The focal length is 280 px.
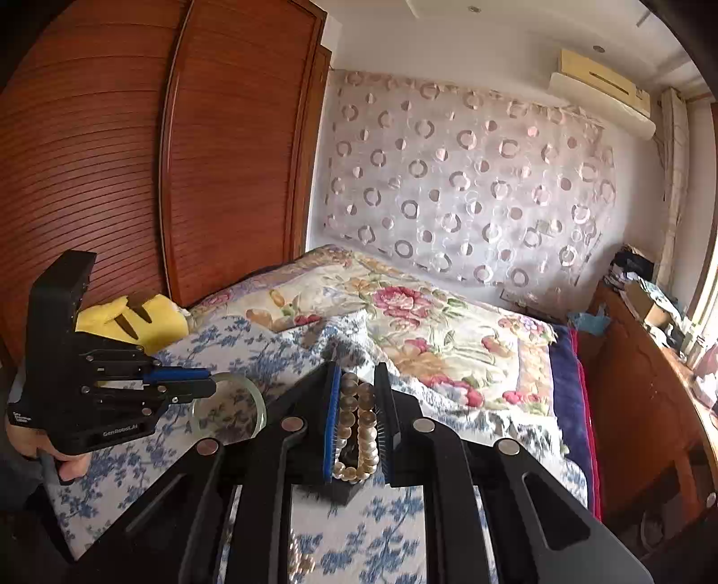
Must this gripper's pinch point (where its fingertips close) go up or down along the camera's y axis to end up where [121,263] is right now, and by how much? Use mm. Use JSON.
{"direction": "up", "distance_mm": 163}

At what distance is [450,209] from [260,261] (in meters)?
1.37

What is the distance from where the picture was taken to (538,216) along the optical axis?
1.56 m

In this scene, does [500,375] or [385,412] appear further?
[500,375]

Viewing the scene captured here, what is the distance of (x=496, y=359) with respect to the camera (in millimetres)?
927

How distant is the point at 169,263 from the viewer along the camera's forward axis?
2.621 ft

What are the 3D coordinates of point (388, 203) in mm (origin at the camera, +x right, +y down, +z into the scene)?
(236, -768, 2031)

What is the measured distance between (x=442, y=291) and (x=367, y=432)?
1.33m

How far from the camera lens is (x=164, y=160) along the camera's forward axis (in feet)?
2.05

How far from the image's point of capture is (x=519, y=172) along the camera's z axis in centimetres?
151.0

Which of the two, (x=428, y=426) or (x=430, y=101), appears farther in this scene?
(x=430, y=101)

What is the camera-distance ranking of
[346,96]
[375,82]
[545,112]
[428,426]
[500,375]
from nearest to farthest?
1. [428,426]
2. [500,375]
3. [545,112]
4. [375,82]
5. [346,96]

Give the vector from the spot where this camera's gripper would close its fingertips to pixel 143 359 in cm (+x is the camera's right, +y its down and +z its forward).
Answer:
(-17.4, 0.9, 4.1)

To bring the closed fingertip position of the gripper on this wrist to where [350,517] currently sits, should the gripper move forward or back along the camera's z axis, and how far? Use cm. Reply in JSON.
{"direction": "forward", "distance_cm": 8.7}

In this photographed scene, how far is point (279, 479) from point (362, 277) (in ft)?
4.33

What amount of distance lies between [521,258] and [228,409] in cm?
201.7

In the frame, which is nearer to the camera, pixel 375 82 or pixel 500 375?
pixel 500 375

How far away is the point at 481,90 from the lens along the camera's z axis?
53.91 inches

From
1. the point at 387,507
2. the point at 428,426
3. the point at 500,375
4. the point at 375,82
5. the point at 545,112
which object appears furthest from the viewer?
the point at 375,82

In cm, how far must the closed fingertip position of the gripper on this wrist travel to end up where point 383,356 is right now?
69.4

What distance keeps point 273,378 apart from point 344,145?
6.912 ft

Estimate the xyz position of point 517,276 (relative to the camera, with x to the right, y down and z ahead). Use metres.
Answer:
(1.178, -0.192, 1.797)

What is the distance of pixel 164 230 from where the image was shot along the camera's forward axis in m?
0.73

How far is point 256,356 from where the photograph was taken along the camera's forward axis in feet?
1.33

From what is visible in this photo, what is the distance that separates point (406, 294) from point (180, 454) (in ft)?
3.79

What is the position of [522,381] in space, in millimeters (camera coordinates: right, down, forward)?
(582, 277, 824)

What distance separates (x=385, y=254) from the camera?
2207 mm
